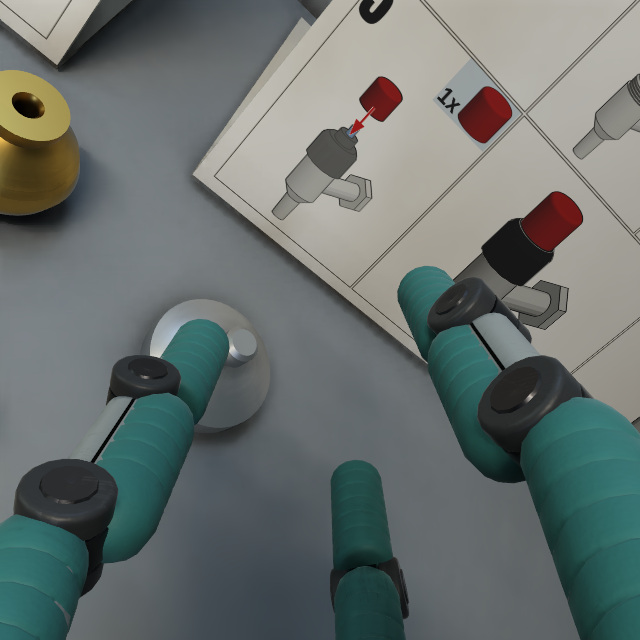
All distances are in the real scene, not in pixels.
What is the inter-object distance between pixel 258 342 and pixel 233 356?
0.131 feet

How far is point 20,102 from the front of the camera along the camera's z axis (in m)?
0.228

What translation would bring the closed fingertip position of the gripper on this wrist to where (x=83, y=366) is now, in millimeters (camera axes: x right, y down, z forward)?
(-101, -1, 88)

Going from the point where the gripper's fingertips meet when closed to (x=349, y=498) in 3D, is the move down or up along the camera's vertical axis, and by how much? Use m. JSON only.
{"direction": "down", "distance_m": 0.029}

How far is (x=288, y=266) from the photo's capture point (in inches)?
13.63

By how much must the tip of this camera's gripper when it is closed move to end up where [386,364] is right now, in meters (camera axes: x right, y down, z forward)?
(0.038, 0.006, 0.202)

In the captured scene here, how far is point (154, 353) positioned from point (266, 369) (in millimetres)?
57

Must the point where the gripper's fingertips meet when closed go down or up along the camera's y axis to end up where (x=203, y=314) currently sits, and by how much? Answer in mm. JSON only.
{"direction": "up", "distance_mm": 23}

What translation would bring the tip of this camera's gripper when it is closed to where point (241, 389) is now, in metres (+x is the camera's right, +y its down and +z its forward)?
(-0.038, 0.011, 0.109)

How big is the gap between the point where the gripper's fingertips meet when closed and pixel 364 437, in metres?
0.177

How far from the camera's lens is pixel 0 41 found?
0.928ft

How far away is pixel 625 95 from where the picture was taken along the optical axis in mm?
312

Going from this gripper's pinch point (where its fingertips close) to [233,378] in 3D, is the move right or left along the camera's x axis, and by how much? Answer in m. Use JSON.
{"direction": "left", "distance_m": 0.041}

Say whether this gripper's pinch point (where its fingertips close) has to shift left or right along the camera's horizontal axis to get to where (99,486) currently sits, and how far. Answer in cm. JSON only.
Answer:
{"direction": "left", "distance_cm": 3.7}

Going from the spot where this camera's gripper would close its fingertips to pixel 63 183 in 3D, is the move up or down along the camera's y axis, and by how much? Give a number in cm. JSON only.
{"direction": "up", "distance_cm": 7.6}

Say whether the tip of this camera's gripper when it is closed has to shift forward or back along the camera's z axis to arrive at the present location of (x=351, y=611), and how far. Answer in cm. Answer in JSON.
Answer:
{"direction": "back", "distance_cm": 3.0}

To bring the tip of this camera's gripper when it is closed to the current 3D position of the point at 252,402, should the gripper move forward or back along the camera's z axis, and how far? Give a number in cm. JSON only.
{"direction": "forward", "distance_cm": 11.5}

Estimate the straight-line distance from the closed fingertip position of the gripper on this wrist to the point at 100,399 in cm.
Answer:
12.9

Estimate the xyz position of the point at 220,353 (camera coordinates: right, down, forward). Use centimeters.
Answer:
(-2.6, 0.9, 16.1)

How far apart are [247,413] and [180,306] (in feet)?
0.191
